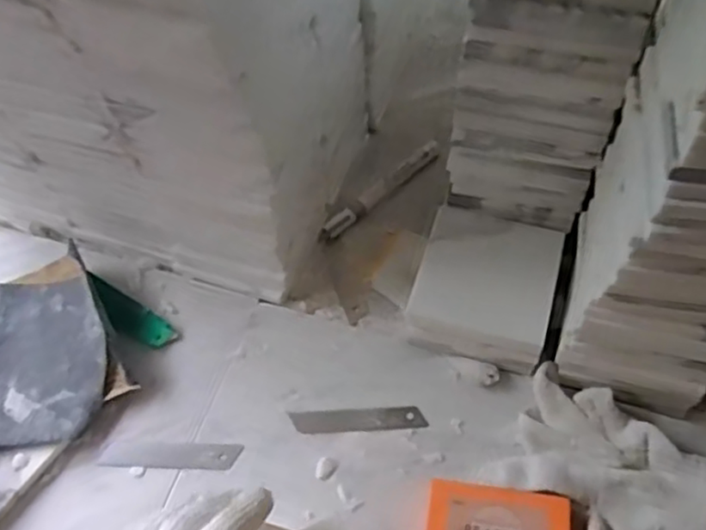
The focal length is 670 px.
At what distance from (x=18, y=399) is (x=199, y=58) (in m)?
0.320

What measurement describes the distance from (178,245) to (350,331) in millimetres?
160

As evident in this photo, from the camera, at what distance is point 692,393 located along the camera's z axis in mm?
459

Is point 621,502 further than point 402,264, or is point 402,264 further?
point 402,264

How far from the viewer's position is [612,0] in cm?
36.0

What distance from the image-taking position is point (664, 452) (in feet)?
1.503

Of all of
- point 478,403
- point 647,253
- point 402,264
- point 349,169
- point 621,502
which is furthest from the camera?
point 349,169

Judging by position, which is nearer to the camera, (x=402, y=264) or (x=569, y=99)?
(x=569, y=99)

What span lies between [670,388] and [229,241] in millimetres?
346

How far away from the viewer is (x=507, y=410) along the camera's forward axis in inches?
19.95

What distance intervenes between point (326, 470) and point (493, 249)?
0.700ft

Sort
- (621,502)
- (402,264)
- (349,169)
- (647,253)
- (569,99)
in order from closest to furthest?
(647,253)
(569,99)
(621,502)
(402,264)
(349,169)

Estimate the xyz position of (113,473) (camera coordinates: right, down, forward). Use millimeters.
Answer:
(-175, 154, 507)

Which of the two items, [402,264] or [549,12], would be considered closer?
[549,12]

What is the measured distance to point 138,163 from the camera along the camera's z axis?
482mm

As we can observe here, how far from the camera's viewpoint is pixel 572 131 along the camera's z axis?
43.5 centimetres

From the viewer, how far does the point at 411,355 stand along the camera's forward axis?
53.9 cm

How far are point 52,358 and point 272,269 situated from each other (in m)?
0.184

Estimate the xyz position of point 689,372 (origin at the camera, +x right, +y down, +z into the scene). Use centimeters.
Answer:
(22.6, 7.3, 44.1)

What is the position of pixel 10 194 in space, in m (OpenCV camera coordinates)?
(-0.293, -0.061, 0.597)

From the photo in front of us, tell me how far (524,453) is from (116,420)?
1.012 ft

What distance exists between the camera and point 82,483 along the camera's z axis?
0.504 metres

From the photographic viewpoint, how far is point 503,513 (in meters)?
0.443
